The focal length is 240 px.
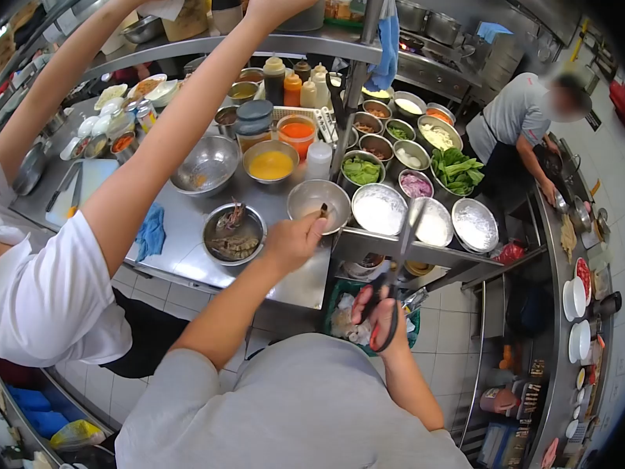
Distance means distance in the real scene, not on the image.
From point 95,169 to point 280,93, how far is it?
0.977 meters

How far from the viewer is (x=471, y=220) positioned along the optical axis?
25.71 inches

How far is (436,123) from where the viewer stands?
2.758ft

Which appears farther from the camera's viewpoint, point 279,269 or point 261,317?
point 261,317

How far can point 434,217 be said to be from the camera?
0.659 metres

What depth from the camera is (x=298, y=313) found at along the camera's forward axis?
134.1 cm

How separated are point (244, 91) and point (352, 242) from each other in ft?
2.614

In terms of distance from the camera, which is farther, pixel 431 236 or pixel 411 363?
pixel 431 236

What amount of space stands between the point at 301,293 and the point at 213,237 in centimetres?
27.8

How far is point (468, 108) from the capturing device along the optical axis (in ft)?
6.939

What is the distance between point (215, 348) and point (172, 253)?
0.403 metres

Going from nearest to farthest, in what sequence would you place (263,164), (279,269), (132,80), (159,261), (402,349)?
(402,349) < (279,269) < (159,261) < (263,164) < (132,80)

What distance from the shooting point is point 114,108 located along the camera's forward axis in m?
0.834

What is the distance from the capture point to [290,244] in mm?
389

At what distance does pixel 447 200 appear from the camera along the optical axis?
74.2 centimetres

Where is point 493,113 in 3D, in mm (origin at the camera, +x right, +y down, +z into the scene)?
(1065, -696, 970)

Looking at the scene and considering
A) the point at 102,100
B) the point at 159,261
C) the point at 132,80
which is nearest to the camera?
the point at 159,261

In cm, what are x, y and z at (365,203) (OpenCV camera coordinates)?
(15.1, -8.8, 67.7)

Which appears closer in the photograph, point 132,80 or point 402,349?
point 402,349

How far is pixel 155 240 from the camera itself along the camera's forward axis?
619 millimetres

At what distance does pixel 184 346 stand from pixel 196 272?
1.103ft

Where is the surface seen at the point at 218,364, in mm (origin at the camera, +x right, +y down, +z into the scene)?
(-156, 219, 341)

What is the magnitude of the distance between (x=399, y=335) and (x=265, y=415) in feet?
0.726
